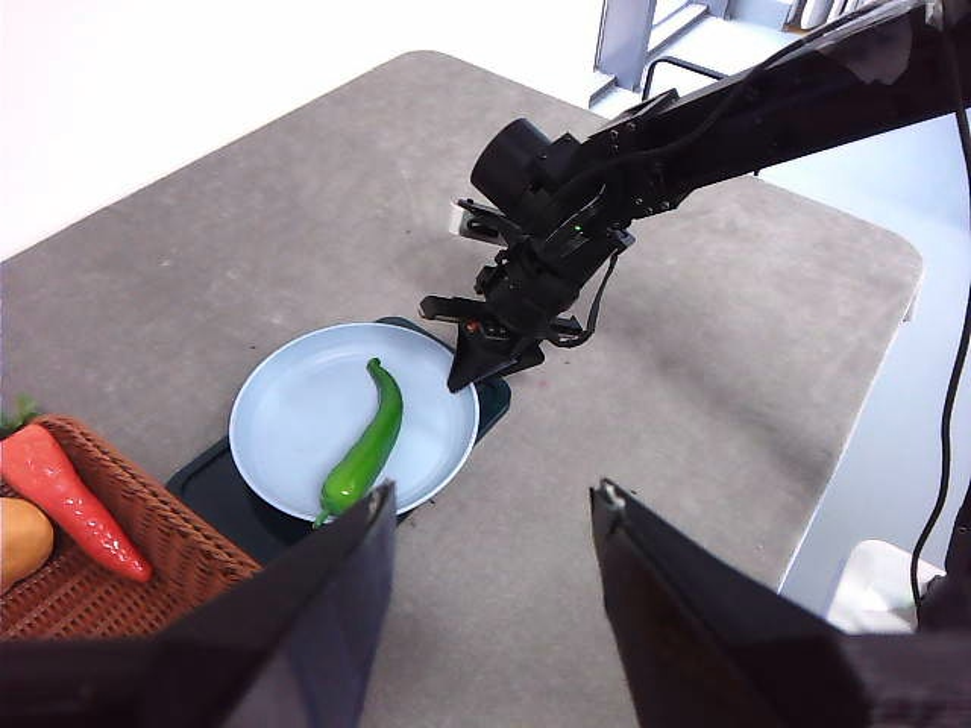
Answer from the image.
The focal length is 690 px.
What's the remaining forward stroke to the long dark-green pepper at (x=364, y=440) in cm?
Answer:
39.2 cm
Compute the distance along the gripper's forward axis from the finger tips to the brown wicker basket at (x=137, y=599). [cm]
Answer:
27.6 cm
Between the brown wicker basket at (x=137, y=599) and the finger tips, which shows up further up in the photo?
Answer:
the finger tips
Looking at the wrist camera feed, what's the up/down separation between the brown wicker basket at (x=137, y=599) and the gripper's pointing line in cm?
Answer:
down 24.7 cm
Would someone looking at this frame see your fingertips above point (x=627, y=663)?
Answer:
yes
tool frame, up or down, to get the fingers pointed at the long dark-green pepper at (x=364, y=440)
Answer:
down
